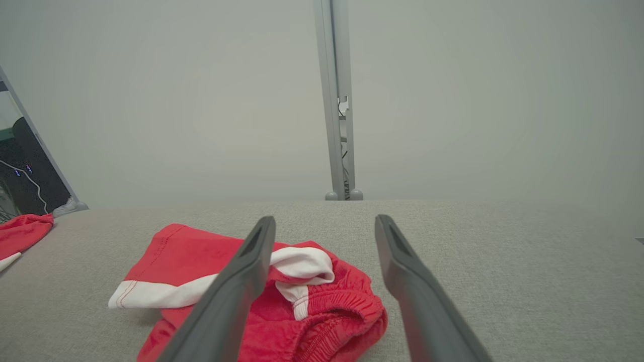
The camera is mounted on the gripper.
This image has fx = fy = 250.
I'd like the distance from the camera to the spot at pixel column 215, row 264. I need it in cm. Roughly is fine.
About 23 cm.
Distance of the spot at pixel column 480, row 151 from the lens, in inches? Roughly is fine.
About 25 in.
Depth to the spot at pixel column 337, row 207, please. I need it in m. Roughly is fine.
About 0.42 m.
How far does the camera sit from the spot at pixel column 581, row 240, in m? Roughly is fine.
About 0.29 m.
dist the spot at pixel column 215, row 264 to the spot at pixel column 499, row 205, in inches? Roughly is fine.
About 16 in.
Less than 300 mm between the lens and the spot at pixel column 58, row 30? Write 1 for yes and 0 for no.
0
